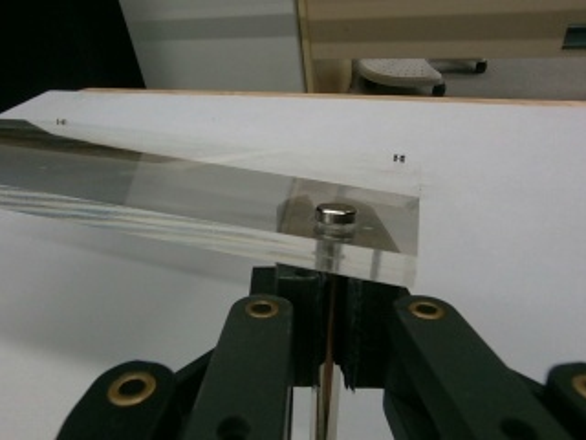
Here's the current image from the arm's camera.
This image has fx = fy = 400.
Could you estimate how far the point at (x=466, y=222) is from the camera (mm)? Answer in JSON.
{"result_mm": 256}
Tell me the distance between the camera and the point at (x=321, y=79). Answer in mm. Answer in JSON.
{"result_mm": 1585}
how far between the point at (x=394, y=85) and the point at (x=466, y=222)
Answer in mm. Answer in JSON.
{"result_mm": 1653}
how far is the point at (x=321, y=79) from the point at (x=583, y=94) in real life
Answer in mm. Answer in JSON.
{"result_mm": 1061}
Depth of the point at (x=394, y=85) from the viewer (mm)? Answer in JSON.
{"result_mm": 1761}
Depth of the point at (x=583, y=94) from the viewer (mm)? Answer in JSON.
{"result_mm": 1619}
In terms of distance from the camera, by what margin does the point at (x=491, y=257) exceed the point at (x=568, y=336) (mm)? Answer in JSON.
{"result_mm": 43}
